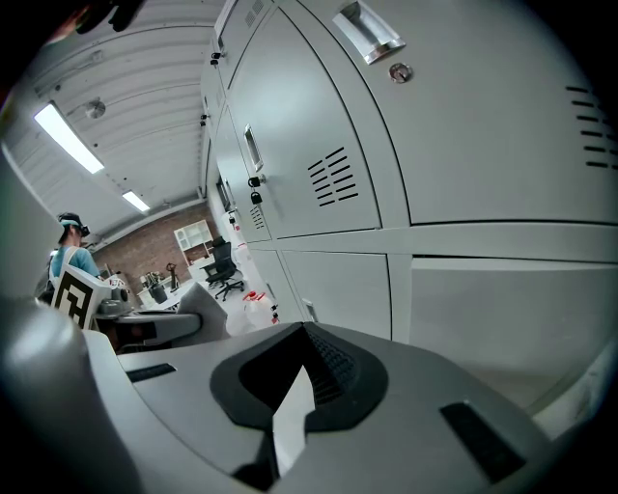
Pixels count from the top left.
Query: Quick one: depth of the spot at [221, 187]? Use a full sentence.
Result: Relative to the camera, the spot at [221, 187] sits at a depth of 320 cm.
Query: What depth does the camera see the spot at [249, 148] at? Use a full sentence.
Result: The spot at [249, 148] sits 28 cm from the camera.
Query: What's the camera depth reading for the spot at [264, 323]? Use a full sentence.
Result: The camera depth at the spot at [264, 323] is 115 cm.
